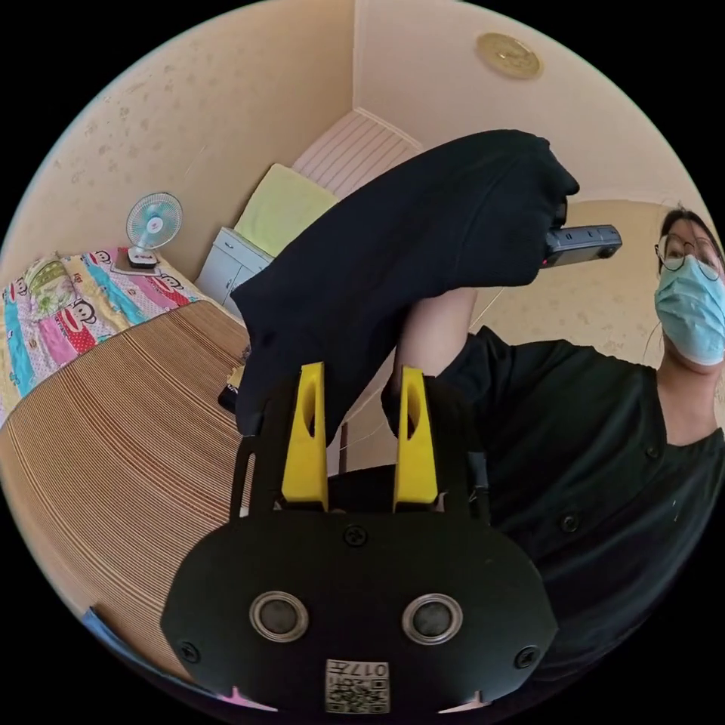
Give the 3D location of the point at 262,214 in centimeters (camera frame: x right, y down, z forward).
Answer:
(-112.3, -168.3, 177.2)

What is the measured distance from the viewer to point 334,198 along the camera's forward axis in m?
1.803

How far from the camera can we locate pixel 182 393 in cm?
58.9

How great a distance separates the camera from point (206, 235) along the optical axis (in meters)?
1.515

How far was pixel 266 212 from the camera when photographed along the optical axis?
5.799 ft

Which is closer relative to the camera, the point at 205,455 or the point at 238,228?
the point at 205,455

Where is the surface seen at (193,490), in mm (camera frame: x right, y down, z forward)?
(-470, 327, 405)

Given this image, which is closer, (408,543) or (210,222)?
(408,543)

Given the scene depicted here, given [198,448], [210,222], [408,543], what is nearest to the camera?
[408,543]

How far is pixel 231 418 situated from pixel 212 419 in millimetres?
78

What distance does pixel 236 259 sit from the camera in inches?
71.48

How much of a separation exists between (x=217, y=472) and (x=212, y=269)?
2297 mm

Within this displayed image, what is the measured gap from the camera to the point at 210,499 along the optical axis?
42.3 cm

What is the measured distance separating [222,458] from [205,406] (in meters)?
0.217

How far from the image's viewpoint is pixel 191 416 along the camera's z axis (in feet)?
1.846

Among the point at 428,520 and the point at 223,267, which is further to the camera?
the point at 223,267

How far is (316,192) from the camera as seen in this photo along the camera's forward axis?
1749 mm

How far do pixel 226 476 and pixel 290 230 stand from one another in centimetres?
232.0

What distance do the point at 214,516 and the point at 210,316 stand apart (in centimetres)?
103.6

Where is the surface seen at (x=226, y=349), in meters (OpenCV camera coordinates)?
(-0.696, -0.105, 0.927)

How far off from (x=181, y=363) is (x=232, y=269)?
171.8 cm

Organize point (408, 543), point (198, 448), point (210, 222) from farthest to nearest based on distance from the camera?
point (210, 222)
point (198, 448)
point (408, 543)

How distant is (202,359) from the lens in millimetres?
766
